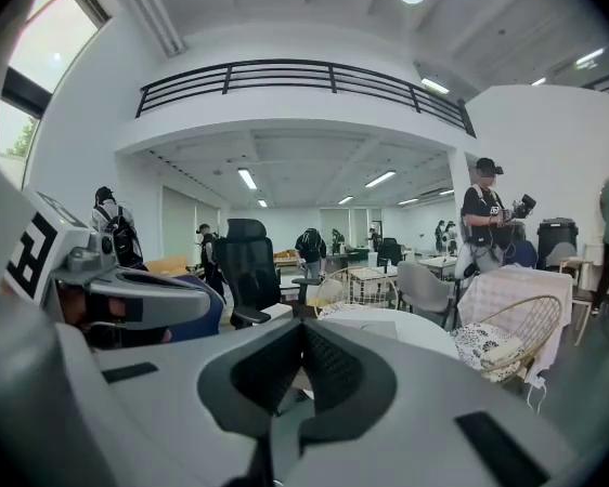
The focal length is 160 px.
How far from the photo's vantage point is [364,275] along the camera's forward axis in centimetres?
191.5

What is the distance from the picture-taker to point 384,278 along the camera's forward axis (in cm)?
185.1

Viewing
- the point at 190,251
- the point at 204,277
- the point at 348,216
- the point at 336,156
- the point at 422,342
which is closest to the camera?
the point at 422,342

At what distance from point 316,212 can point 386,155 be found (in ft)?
8.554

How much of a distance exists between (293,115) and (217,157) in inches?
75.85

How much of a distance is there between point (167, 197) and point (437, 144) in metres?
5.081

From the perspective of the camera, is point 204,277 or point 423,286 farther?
point 204,277

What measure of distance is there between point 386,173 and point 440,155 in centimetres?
129.4

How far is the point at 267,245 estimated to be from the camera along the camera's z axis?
4.314 feet

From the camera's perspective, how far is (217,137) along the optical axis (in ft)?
6.897

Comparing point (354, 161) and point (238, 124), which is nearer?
point (238, 124)

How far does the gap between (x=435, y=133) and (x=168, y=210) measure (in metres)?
5.097

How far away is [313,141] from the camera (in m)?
2.485

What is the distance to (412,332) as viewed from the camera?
0.443m

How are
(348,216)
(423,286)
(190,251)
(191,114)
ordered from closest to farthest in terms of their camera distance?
(423,286), (191,114), (190,251), (348,216)

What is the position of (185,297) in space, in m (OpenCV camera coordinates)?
(-0.100, 0.046, 0.117)

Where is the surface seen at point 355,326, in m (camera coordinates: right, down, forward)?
(0.158, 0.257, 0.462)

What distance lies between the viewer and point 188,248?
12.073ft

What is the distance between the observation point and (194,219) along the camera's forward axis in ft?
13.207

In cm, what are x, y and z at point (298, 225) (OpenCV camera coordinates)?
(-18.3, -54.6, 494.8)

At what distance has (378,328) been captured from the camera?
43.2 centimetres

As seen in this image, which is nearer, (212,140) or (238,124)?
(238,124)

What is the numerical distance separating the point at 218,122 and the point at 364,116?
1.775 meters
